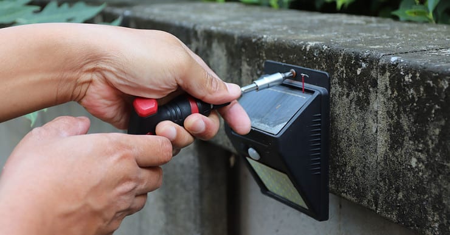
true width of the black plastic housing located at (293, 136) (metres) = 0.090
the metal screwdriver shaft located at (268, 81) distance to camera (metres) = 0.858
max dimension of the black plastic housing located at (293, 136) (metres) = 0.142
